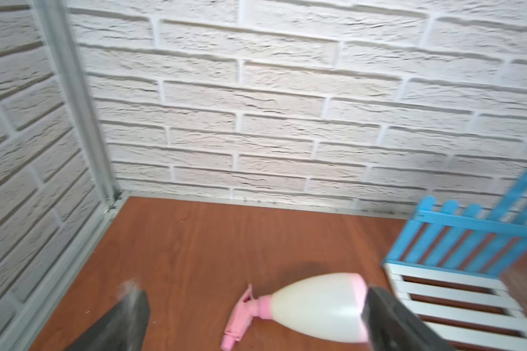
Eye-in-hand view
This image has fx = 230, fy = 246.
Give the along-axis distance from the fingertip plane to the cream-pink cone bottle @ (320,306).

About 14.2 cm

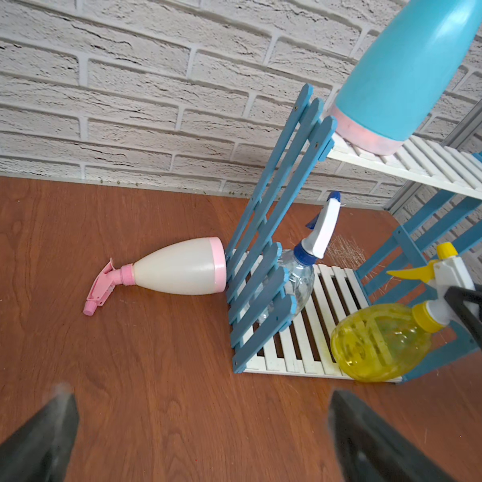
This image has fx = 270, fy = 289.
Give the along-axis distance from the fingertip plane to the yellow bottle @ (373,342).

About 19.9 cm

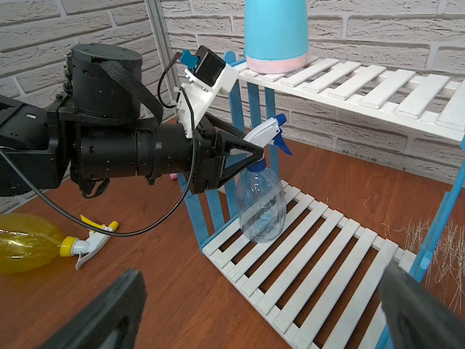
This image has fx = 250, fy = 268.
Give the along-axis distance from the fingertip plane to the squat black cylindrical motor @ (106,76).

About 15.8 cm

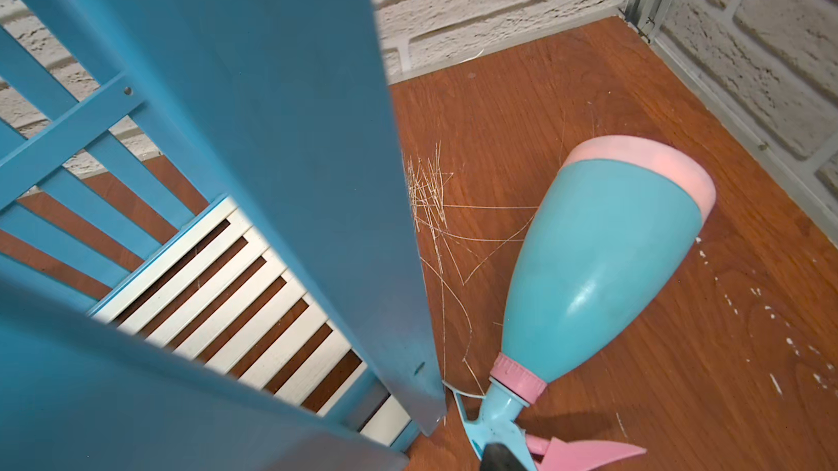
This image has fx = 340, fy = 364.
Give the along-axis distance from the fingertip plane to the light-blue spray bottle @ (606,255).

About 10.8 cm

